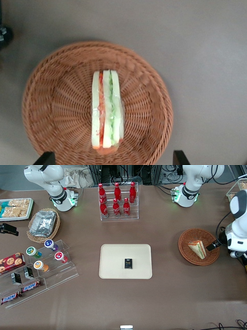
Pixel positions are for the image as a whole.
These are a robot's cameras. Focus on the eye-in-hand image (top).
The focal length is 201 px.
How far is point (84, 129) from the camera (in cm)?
43.5
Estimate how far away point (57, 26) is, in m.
0.404
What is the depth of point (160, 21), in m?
0.392
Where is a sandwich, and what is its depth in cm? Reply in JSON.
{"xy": [107, 111], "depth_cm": 34.5}
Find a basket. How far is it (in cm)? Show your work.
Location: (56, 111)
Edge pixels: (22, 113), (172, 113)
Span in the image = 172 − 22 = 150 px
True span ≈ 29.1 cm
Distance from the camera = focal length × true span ÷ span in the image = 201 × 29.1 ÷ 150 = 39.0 cm
